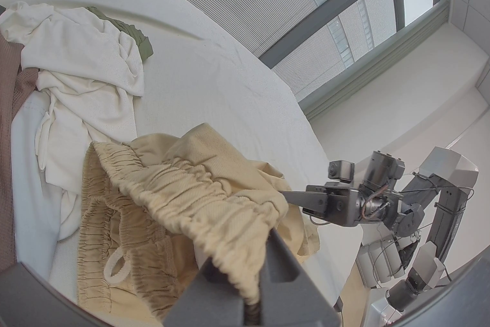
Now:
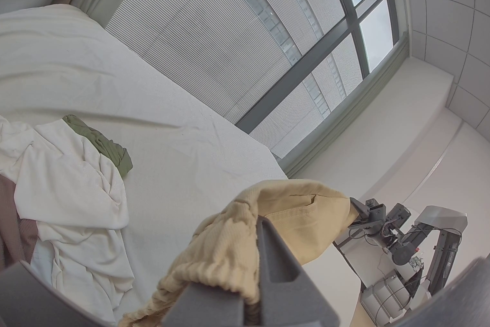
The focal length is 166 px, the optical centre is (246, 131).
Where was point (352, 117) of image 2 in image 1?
[380, 70]
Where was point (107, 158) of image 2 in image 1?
[127, 35]
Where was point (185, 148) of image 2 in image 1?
[207, 57]
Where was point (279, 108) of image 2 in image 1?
[305, 46]
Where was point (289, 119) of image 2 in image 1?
[314, 59]
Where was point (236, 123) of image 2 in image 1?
[258, 56]
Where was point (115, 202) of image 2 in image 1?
[131, 73]
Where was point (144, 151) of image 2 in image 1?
[165, 48]
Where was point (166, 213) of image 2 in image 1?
[184, 102]
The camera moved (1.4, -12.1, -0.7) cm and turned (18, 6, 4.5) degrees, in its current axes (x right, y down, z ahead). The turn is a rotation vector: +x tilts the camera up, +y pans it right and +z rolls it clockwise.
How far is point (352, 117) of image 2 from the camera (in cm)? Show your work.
Match in image 1: (380, 70)
Lens distortion: too large to triangulate
Depth by eye ≈ 191.0 cm
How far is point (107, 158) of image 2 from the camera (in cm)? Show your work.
Match in image 1: (127, 35)
Lens distortion: too large to triangulate
Depth by eye ≈ 24.0 cm
